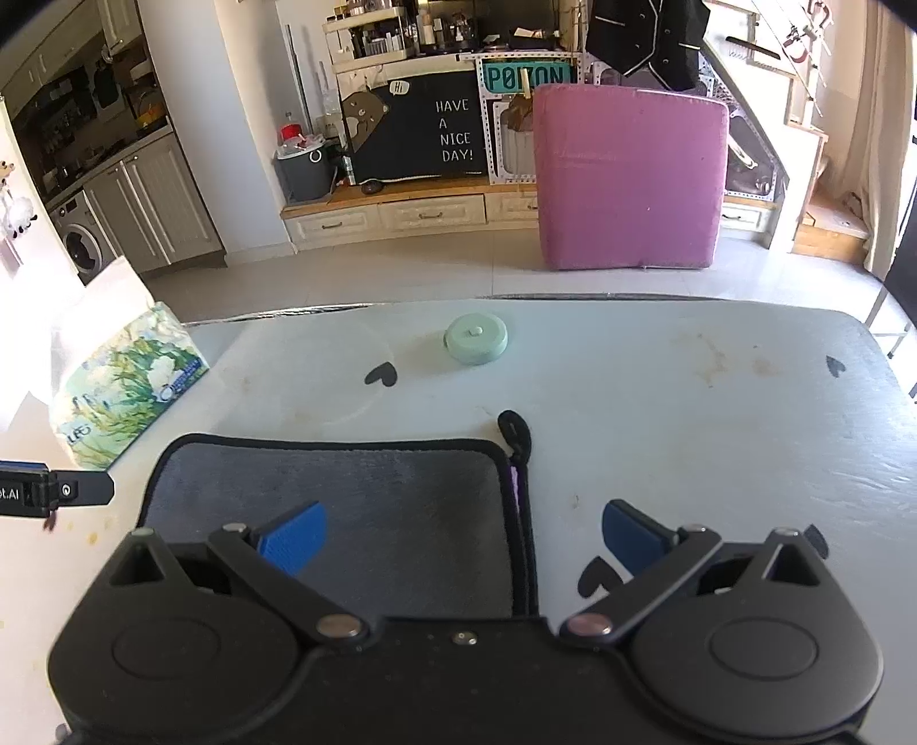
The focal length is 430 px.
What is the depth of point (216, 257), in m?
2.02
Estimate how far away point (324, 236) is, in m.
1.86
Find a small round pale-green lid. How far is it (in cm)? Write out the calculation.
Position in the image: (475, 337)
Opposite edges: (445, 345), (507, 332)
Apparent size = sqrt((507 - 445)^2 + (345 - 332)^2) = 63 px
Real size ≈ 5.0 cm
Depth = focal length * real size / apparent size = 430 * 5.0 / 63 = 34.1 cm
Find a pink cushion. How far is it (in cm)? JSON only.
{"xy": [629, 164], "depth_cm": 126.8}
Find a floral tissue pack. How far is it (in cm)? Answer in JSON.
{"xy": [135, 376], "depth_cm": 29.6}
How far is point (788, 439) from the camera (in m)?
0.25
